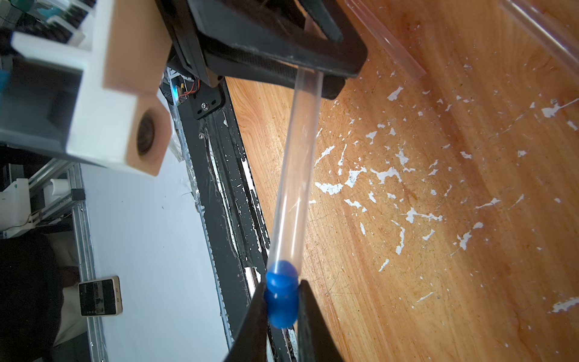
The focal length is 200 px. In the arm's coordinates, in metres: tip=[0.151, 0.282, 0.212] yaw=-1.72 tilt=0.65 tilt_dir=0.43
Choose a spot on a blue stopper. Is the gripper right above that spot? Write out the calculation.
Blue stopper: pixel (282, 294)
Going straight down, the gripper lands at: (284, 292)
Gap right in the image ~ 0.004 m
Gap up in the image ~ 0.006 m
Image right, in the arm's axes = (cos(yaw), sin(yaw)) = (cos(-1.72), sin(-1.72)) = (-0.149, -0.989)
Image up, in the arm's axes = (-sin(yaw), cos(yaw)) = (0.989, -0.149)
Move = gap right * image right + gap up * image up = 0.004 * (-0.149, -0.989) + 0.006 * (0.989, -0.149) = (0.005, -0.005) m
Goal = tip + move = (0.151, 0.282) + (0.005, -0.005) = (0.156, 0.277) m
Distance to move = sqrt(0.005**2 + (-0.005)**2) = 0.007 m
Lined up (within 0.02 m)? 0.007 < 0.02, so yes
